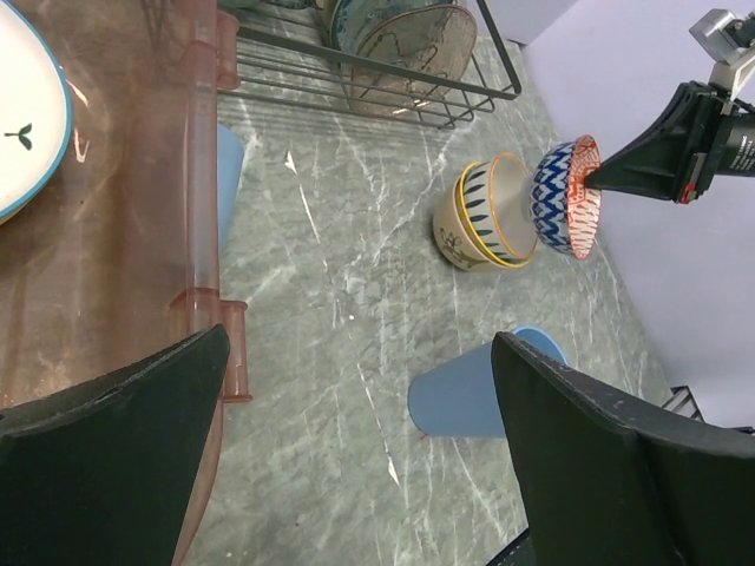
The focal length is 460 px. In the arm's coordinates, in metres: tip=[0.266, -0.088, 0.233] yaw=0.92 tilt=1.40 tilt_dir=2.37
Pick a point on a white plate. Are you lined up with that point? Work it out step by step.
White plate: at (35, 97)
Where the gripper would land if lowered straight down: (182, 433)
Gap right in the image ≈ -0.137 m
Gap up in the image ≈ 0.177 m
Image right, in the arm's axes = (cos(yaw), sin(yaw)) = (cos(0.92), sin(0.92)) = (0.606, 0.796)
Image up, in the arm's axes = (-sin(yaw), cos(yaw)) = (-0.796, 0.606)
Move = gap right * image right + gap up * image up = -0.137 * (0.606, 0.796) + 0.177 * (-0.796, 0.606) = (-0.224, -0.002) m
Goal = tip + move = (0.266, -0.088) + (-0.224, -0.002) = (0.042, -0.090) m
Distance to move = sqrt((-0.224)^2 + (-0.002)^2) = 0.224 m
Lined up (within 0.02 m)? 0.224 >= 0.02, so no
